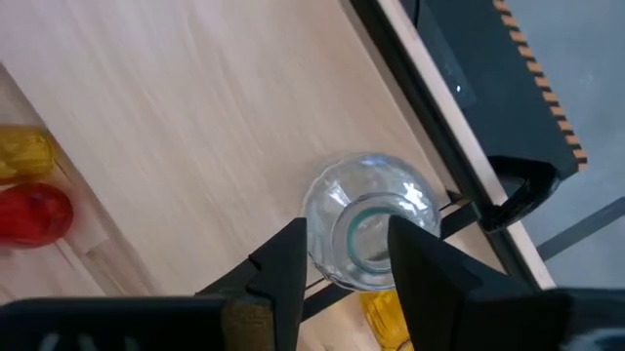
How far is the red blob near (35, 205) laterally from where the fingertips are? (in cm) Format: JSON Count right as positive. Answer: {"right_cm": -29.6}
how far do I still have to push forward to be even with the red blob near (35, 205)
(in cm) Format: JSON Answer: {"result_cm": 19.0}
